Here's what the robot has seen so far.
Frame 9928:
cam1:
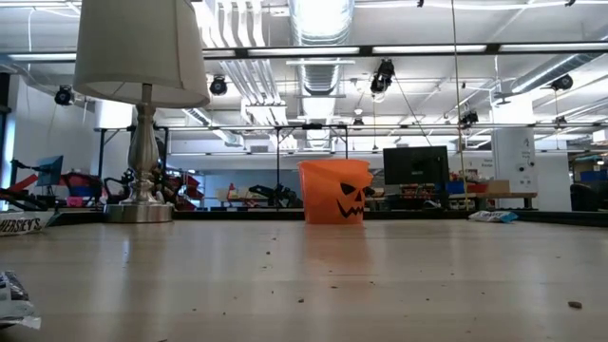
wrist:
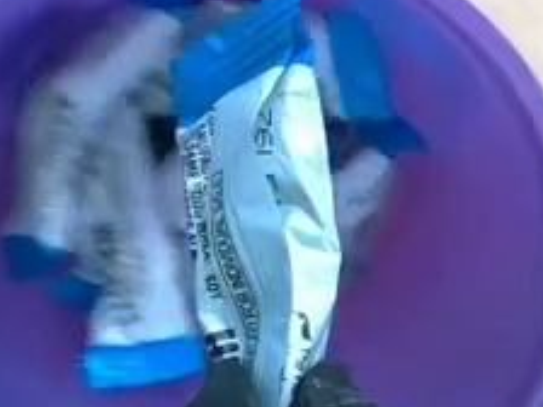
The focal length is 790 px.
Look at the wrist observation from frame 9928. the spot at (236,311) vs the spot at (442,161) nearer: The spot at (236,311)
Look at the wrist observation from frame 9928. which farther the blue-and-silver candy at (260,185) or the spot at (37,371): The spot at (37,371)
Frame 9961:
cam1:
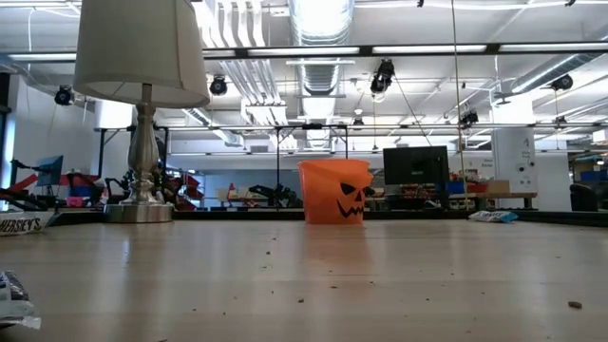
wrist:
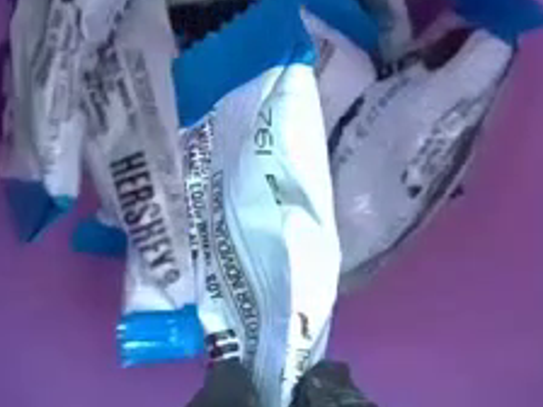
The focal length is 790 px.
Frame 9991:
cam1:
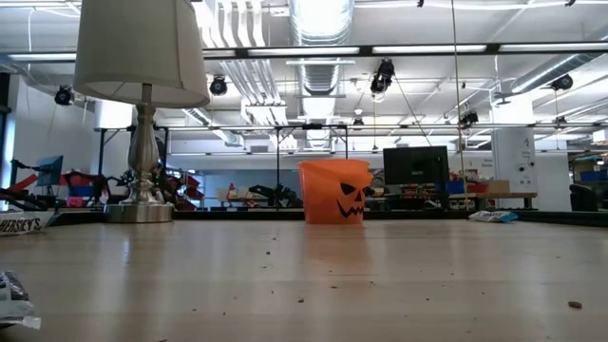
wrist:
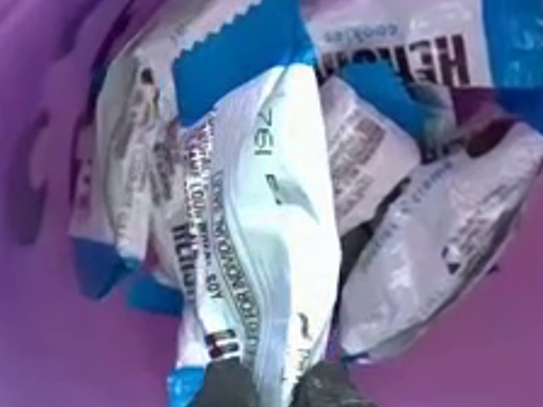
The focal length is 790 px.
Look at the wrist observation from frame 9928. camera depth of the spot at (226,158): 111 mm
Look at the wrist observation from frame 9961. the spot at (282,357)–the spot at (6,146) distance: 77 mm
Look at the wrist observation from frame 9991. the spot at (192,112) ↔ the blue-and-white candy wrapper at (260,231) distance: 22 mm
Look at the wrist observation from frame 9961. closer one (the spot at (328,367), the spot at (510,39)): The spot at (328,367)
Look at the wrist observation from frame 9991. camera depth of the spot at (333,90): 176 mm
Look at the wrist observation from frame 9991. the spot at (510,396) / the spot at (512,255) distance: 33 mm
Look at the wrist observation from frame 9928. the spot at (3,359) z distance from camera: 187 mm
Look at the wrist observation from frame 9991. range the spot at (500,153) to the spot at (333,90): 41 mm
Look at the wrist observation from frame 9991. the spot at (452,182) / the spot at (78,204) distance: 85 mm
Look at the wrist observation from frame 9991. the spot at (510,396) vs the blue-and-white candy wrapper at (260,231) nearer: The blue-and-white candy wrapper at (260,231)
